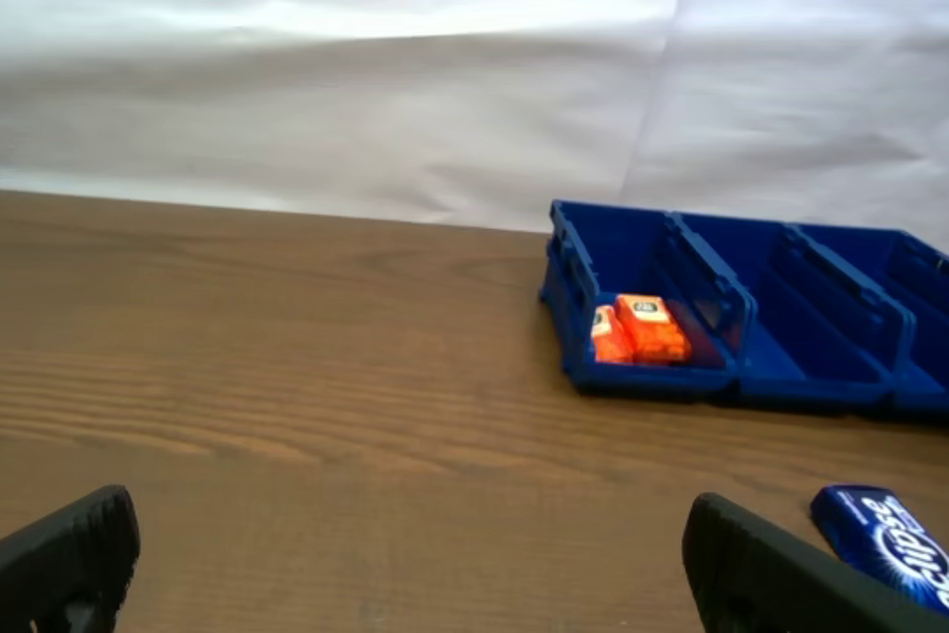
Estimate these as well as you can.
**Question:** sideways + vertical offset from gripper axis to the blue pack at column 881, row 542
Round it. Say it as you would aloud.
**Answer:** Right twenty-two centimetres; down fourteen centimetres.

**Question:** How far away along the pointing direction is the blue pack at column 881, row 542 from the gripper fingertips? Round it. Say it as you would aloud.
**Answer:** Fourteen centimetres.

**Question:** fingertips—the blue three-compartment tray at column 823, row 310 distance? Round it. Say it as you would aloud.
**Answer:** Forty-five centimetres.

